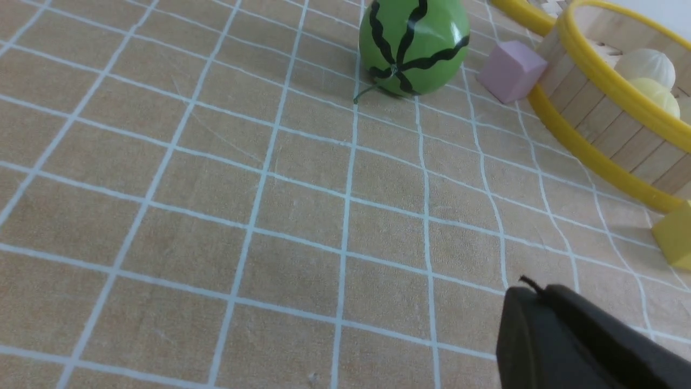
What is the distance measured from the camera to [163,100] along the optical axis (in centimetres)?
26.6

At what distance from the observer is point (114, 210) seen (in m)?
0.211

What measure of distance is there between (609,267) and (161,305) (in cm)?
26.8

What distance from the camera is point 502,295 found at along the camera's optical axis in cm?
26.2

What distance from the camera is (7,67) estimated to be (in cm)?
24.2

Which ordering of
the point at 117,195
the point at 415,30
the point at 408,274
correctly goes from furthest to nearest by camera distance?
the point at 415,30 > the point at 408,274 > the point at 117,195

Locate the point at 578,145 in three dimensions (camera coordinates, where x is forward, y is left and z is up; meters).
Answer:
(0.390, -0.183, 0.044)

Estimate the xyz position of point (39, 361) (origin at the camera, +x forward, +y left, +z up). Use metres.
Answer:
(0.163, 0.103, -0.053)

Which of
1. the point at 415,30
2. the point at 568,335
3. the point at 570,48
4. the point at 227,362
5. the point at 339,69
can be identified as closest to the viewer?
the point at 568,335

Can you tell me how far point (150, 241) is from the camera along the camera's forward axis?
0.207 m

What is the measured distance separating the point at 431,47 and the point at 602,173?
0.605 feet

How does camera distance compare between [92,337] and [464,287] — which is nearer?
[92,337]

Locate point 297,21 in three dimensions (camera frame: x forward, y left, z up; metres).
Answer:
(0.375, 0.040, 0.137)

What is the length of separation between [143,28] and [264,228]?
0.532 ft

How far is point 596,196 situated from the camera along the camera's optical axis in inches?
14.32

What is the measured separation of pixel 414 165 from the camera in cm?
30.7

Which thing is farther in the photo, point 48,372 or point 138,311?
point 138,311

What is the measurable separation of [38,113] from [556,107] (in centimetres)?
36.0

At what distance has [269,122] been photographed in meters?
0.286

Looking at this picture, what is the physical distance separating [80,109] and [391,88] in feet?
0.621

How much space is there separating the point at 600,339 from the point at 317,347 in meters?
0.130

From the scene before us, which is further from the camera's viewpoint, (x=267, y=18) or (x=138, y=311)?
(x=267, y=18)

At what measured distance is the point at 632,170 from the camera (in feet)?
1.239
